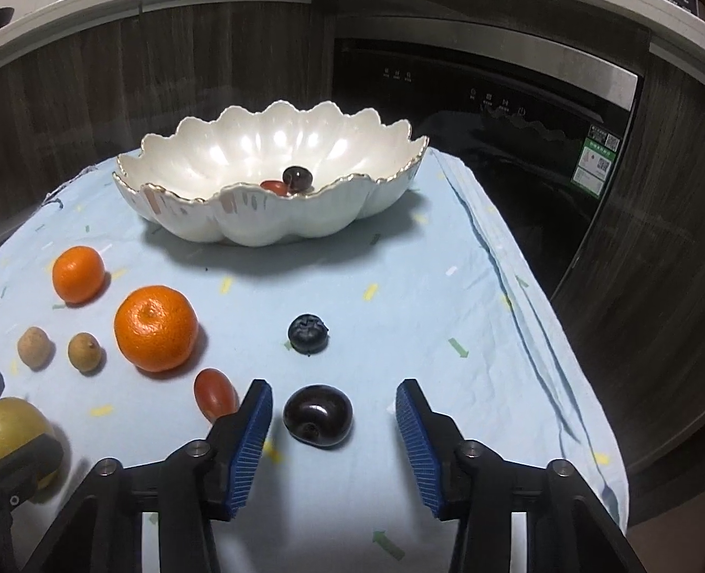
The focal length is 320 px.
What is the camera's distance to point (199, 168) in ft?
1.060

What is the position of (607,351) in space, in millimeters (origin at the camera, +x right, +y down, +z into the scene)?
(370, 87, 352)

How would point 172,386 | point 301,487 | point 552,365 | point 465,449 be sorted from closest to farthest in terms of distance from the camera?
point 465,449, point 301,487, point 172,386, point 552,365

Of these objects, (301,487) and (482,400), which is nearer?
(301,487)

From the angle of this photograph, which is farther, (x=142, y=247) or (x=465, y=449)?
(x=142, y=247)

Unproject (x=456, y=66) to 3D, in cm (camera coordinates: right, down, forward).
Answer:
(16.3, -33.6, 39.4)

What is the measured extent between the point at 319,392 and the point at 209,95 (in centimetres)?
64.4

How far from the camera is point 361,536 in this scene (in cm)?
9.9

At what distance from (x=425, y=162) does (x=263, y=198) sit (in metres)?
0.283

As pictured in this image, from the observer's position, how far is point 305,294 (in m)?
0.203

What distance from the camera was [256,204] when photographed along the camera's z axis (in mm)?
171

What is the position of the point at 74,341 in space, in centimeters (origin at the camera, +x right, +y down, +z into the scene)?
(-15.7, 3.0, 13.1)

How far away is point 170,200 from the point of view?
0.167 metres

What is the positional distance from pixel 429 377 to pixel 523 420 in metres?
0.057

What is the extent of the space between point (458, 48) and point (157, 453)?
1.849 feet

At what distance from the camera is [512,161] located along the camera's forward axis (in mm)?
400

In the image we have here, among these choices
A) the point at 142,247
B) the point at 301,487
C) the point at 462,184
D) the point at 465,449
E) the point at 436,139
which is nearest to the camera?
the point at 465,449

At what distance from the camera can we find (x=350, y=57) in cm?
54.9

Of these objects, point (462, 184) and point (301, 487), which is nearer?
point (301, 487)

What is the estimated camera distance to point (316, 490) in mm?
113

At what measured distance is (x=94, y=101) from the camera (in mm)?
374

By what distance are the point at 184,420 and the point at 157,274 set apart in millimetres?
124

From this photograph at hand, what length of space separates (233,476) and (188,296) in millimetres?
156
